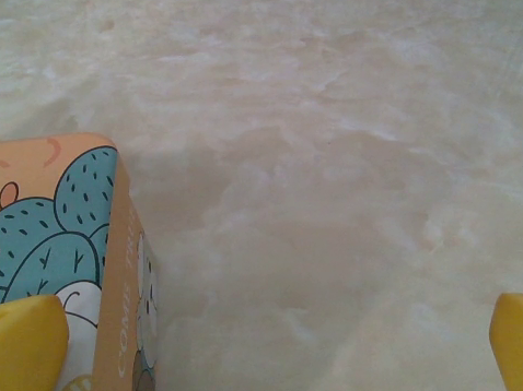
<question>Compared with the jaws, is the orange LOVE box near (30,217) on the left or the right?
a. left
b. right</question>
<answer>a</answer>
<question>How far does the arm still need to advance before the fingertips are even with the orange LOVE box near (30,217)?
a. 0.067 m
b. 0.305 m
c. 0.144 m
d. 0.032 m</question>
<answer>d</answer>
